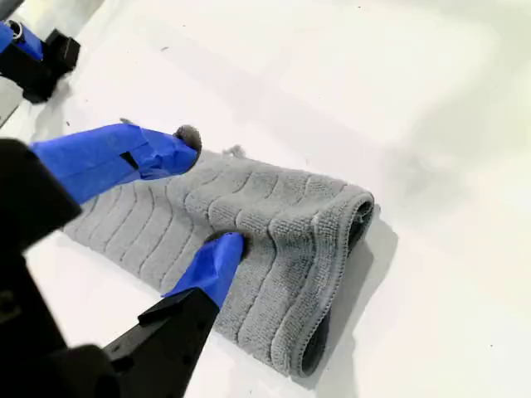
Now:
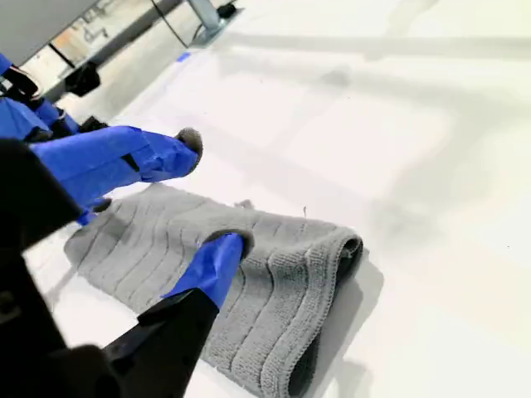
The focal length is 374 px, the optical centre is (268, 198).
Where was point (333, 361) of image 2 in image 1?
[344, 328]
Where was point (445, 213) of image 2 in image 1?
[473, 167]
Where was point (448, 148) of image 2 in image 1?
[480, 84]
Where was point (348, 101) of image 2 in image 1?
[357, 16]
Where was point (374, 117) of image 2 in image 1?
[389, 38]
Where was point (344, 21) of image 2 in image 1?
out of view
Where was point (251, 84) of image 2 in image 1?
out of view
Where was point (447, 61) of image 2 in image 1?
out of view
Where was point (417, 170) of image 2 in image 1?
[441, 111]
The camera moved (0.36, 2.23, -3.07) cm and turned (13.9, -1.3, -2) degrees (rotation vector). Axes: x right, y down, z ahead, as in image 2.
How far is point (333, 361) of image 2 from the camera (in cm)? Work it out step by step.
In image 1: (344, 328)
Lens distortion: small
Corrected for the turn = (344, 328) rotated by (-13.9, 1.3, 2) degrees = (356, 446)
Shift in y = 446 - 361 = 85 px
Pixels from centre = 446 - 198 = 248 px
Depth = (focal length · move down - pixels from centre · move ahead) / shift = (374 · 2.23 - 248 · (-3.07)) / 85 = (834.02 - (-761.36)) / 85 = 1595.38 / 85 = 18.8 cm
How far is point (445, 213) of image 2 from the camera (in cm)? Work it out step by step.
In image 1: (473, 167)
Lens distortion: small
Corrected for the turn = (473, 167) rotated by (-13.9, 1.3, 2) degrees = (486, 266)
Shift in y = 266 - 213 = 53 px
Pixels from centre = 266 - 198 = 68 px
Depth = (focal length · move down - pixels from centre · move ahead) / shift = (374 · 2.23 - 68 · (-3.07)) / 53 = (834.02 - (-208.76)) / 53 = 1042.78 / 53 = 19.7 cm
